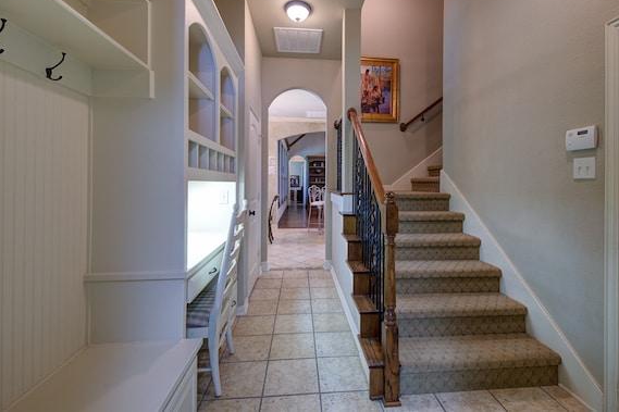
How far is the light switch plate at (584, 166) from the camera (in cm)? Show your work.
Edges: (584, 157), (584, 179)
Actual size ≈ 12.8 cm
Size in pixels = 179 - 157 = 22 px
Focal length ≈ 270 px
Depth = focal length × actual size / size in pixels = 270 × 12.8 / 22 = 157.1 cm
